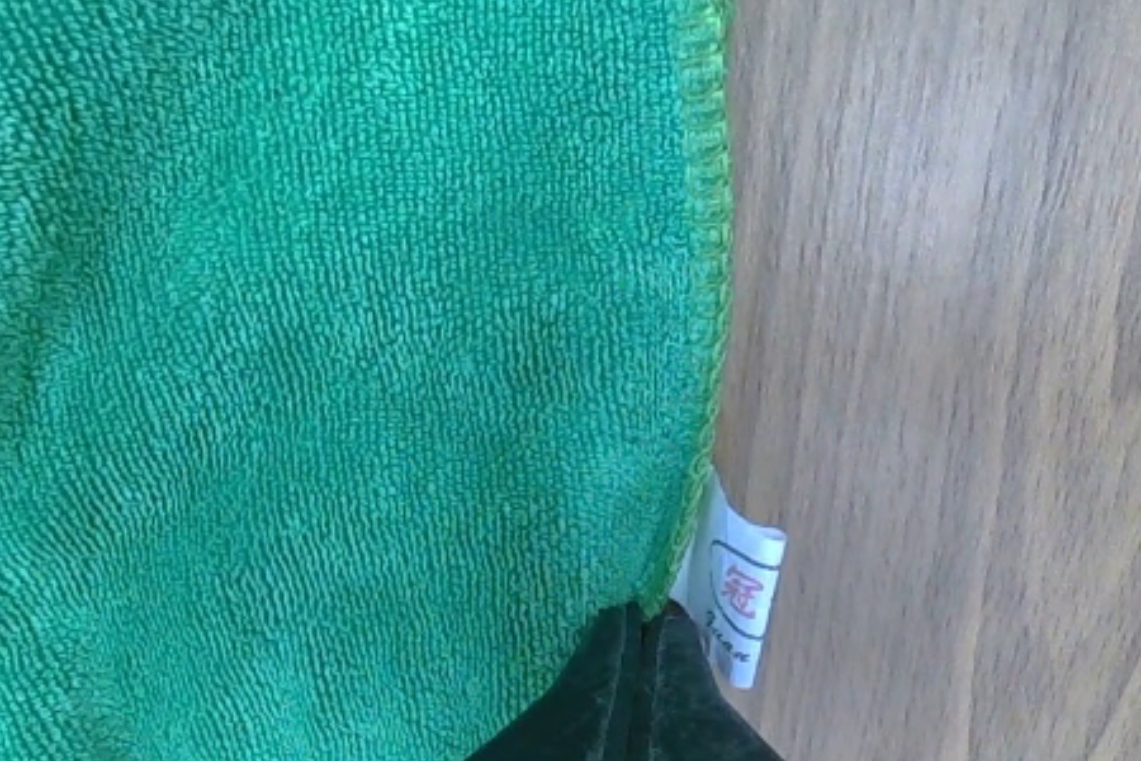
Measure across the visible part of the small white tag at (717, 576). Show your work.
Actual size ≈ 1.5 cm
Endpoints: (680, 567), (773, 592)
Size in pixels = √((773 - 680)² + (592 - 567)²) = 96 px
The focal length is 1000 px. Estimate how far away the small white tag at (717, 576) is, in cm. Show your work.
Distance = focal length · actual size / size in pixels = 1000 · 1.5 / 96 = 15.6 cm
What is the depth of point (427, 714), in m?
0.16
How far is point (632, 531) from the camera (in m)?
0.14
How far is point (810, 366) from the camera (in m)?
0.14
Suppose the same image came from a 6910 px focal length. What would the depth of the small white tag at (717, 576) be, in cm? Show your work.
Distance = focal length · actual size / size in pixels = 6910 · 1.5 / 96 = 108.0 cm
